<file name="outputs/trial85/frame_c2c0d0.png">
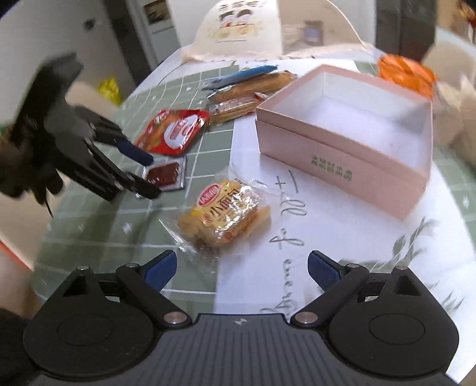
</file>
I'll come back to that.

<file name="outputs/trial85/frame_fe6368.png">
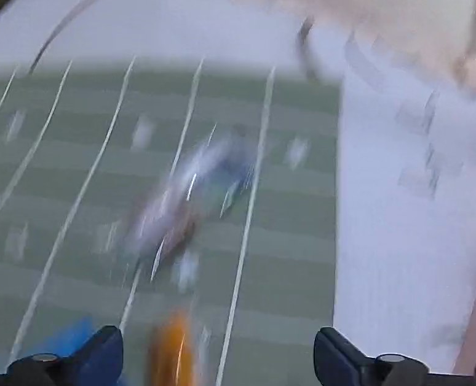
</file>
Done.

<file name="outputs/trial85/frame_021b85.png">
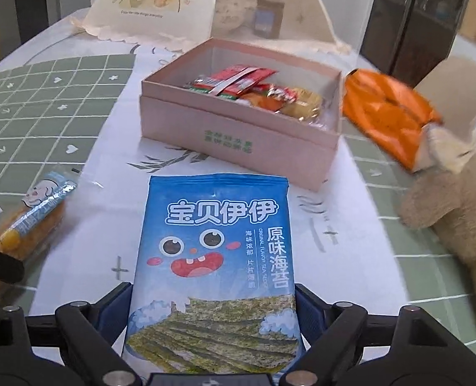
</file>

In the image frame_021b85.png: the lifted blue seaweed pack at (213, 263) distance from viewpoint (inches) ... 5.0
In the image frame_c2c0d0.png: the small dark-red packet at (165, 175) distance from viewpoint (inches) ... 11.5
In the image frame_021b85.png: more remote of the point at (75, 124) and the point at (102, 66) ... point at (102, 66)
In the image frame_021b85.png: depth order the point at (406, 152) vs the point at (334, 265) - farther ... point at (406, 152)
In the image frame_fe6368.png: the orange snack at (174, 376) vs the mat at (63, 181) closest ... orange snack
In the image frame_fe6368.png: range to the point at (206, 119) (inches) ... 11.2
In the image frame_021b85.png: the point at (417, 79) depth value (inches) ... 50.6
